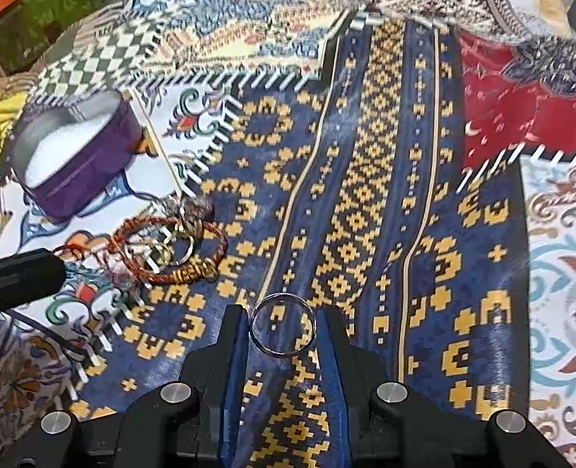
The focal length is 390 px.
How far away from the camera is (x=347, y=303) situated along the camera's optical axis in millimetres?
165

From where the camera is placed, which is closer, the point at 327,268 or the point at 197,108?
the point at 327,268

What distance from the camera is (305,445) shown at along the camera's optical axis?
0.123 meters

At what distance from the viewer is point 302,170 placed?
0.705ft

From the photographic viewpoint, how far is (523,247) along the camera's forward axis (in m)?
0.116

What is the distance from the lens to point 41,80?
1.360 feet

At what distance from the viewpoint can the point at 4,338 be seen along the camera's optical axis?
16.6 centimetres

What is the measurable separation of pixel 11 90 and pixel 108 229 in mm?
911

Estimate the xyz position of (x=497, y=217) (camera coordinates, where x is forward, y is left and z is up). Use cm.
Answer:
(13.1, -7.8, 0.6)

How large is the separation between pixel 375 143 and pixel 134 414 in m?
0.192

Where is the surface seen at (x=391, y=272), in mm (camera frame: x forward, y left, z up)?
(157, -42, -16)

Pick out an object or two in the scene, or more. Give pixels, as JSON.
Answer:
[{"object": "silver ring", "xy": [281, 326]}]

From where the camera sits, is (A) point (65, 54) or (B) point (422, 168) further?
(A) point (65, 54)

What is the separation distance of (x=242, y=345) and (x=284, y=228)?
0.099 metres

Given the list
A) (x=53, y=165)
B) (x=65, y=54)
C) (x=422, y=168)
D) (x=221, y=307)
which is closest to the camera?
(x=221, y=307)

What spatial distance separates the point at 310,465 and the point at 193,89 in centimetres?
24.5

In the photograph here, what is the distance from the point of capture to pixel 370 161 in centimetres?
21.2

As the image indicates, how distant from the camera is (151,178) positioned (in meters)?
0.233
